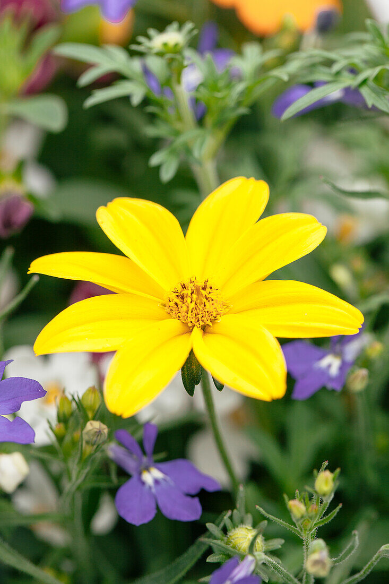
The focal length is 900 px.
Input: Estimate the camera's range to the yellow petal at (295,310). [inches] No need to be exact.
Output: 5 in.
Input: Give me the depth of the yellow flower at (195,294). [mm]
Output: 128 mm.
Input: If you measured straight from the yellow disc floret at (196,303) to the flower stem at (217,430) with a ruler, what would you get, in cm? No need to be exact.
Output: 2 cm.
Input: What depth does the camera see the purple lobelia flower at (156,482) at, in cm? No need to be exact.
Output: 13 cm.
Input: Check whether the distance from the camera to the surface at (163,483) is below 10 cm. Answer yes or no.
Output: No.
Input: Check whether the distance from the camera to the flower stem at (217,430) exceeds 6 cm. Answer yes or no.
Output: Yes.
